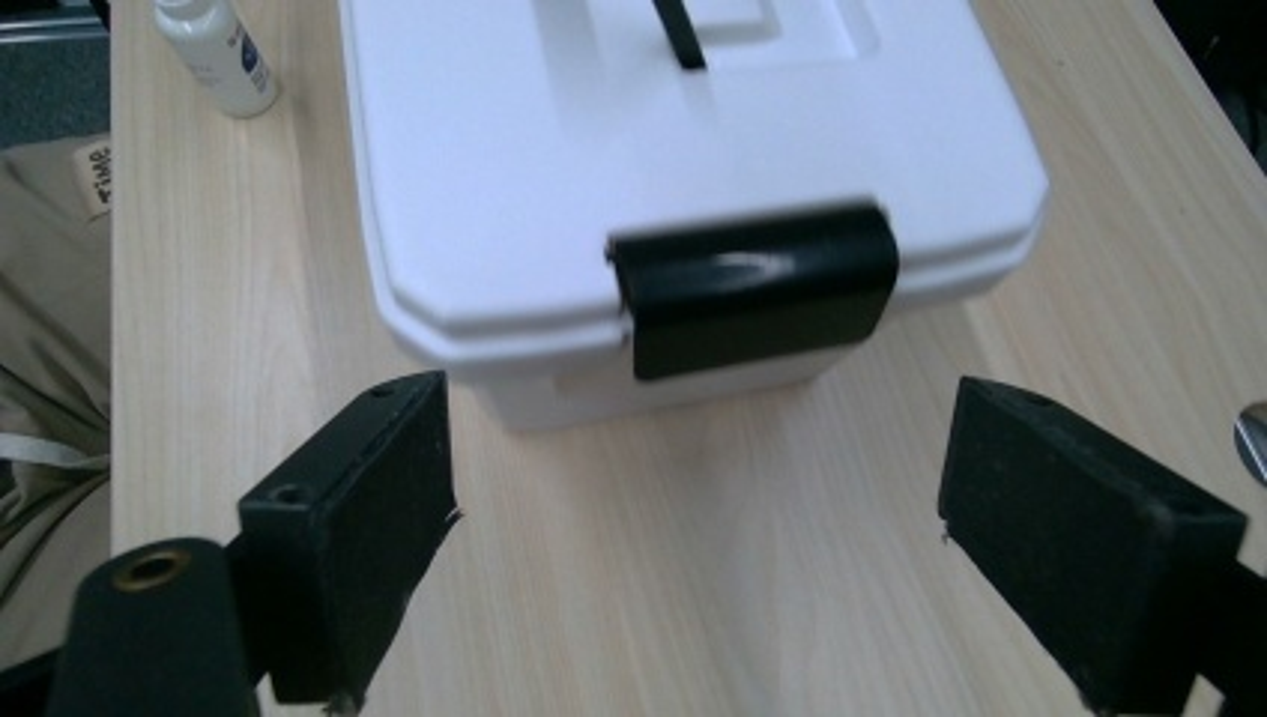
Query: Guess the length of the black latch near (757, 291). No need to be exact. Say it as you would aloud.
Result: Sixty-six millimetres
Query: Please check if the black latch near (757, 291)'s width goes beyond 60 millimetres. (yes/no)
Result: No
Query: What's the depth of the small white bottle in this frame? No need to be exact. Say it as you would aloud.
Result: Two hundred ninety-one millimetres
